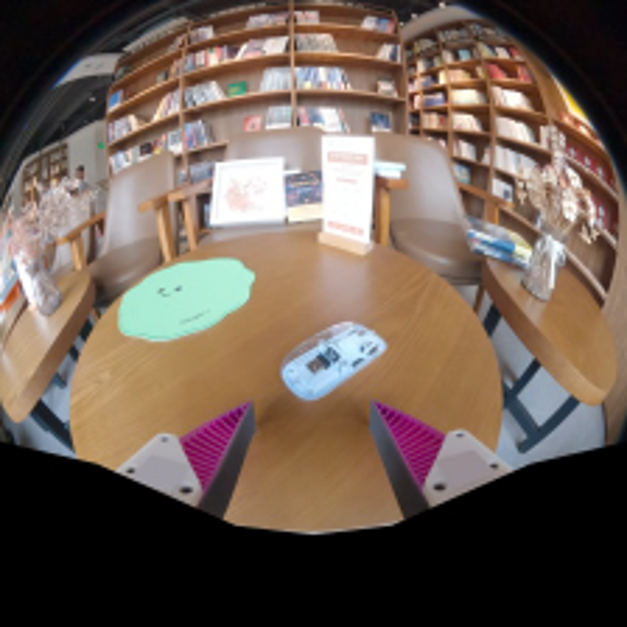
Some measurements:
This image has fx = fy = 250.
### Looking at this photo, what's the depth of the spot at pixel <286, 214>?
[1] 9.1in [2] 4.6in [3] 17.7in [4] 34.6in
4

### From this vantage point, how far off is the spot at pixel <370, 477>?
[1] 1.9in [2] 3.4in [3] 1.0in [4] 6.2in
4

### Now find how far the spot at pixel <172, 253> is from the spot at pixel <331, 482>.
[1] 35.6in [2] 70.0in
1

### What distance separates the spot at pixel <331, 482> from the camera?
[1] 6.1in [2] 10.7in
1

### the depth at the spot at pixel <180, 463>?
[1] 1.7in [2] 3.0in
2

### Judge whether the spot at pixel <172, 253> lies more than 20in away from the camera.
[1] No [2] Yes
2

